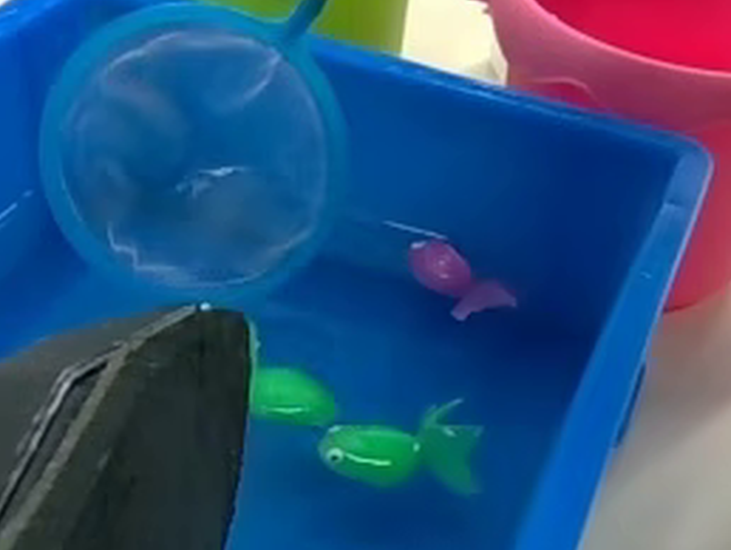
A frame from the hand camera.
[request] Between point (7, 236) and point (298, 77), what's the distance (centimeters)? Say it as you would aloud.
[reply] Nine centimetres.
[request] Between point (715, 180) and point (310, 177), what's the distance (centimeters)? Say it as you would aloud.
[reply] Twelve centimetres.
[request] Between point (63, 15) and point (474, 352), what's the distance (centimeters)? Say it as you would aloud.
[reply] Fourteen centimetres.
[request] Would you say point (7, 236) lies more than 20 centimetres from where the camera is?
[reply] Yes.
[request] Camera-to-point (298, 77) range (centimeters)? Say it as you would aloud.
[reply] Twenty-nine centimetres.
[request] Tell me the distance between the camera and point (310, 177). Use centimeters. Say it as you would aloud.
[reply] Thirty centimetres.
